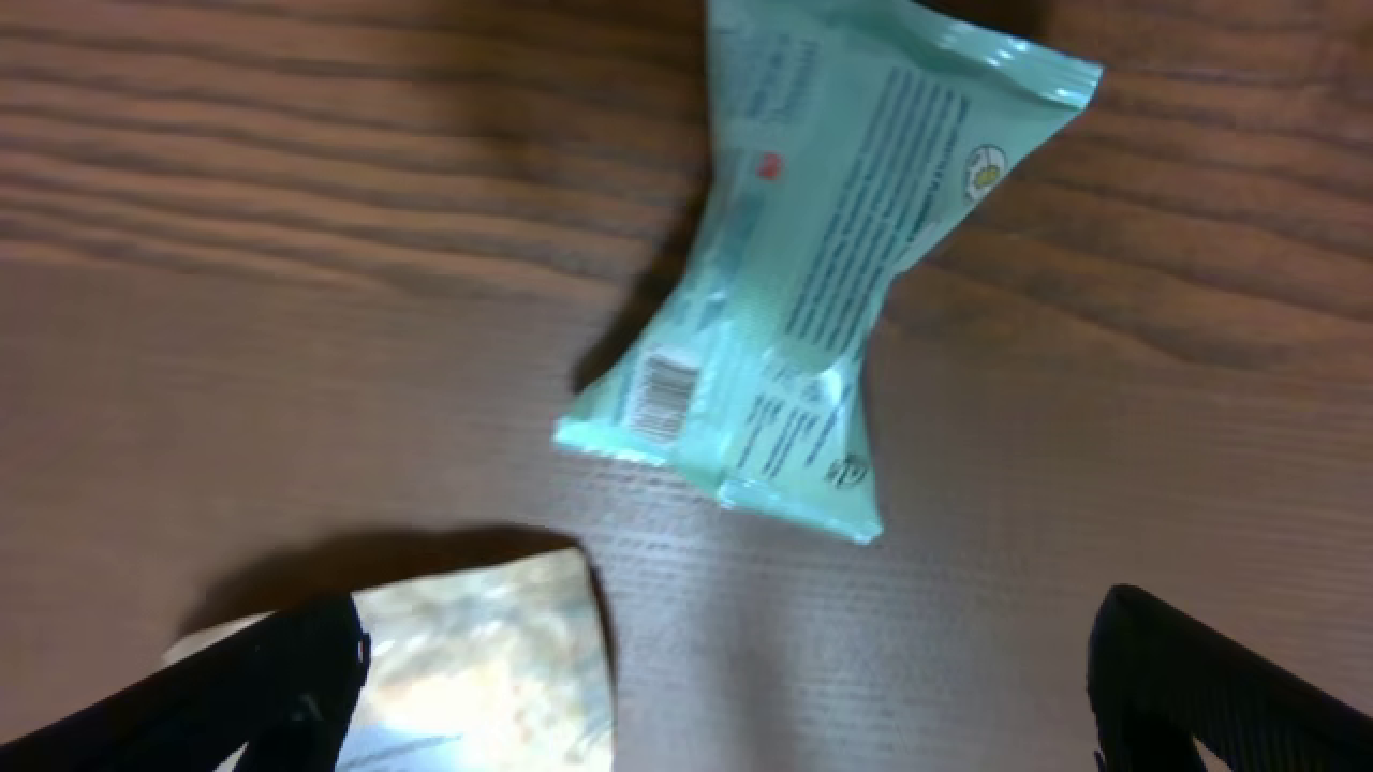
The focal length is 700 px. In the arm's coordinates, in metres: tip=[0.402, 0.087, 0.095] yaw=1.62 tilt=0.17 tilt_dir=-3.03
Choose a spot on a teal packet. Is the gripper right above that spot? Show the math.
Teal packet: at (884, 104)
Going straight down, the gripper lands at: (690, 440)
Error right in the picture ≈ 0.040 m
Error up in the picture ≈ 0.076 m
Picture right, in the arm's axes = (cos(yaw), sin(yaw)) = (cos(1.62), sin(1.62)) = (-0.049, 0.999)
Picture up, in the arm's axes = (-sin(yaw), cos(yaw)) = (-0.999, -0.049)
Move = error right × picture right + error up × picture up = 0.040 × (-0.049, 0.999) + 0.076 × (-0.999, -0.049) = (-0.078, 0.036) m
Goal = tip + move = (0.402, 0.087) + (-0.078, 0.036) = (0.324, 0.123) m
Distance to move = √((-0.078)² + 0.036²) = 0.086 m
Lined up (within 0.02 m)? 0.086 ≥ 0.02, so no
